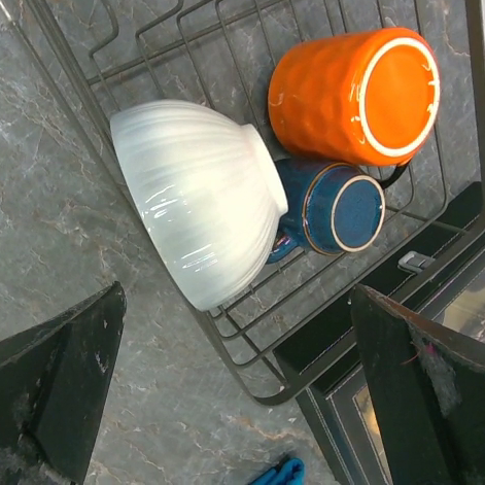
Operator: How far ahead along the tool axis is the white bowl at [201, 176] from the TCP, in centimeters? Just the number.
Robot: 5
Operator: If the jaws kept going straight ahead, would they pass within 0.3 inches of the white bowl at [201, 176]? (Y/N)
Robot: N.
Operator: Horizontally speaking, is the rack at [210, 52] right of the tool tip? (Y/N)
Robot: N.
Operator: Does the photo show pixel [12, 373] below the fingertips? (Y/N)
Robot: Y.
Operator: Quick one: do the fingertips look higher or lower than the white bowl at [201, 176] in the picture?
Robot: Lower.
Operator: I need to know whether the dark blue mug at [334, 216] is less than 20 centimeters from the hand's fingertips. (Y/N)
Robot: Y.
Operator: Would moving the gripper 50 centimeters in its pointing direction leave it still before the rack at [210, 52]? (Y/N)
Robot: N.
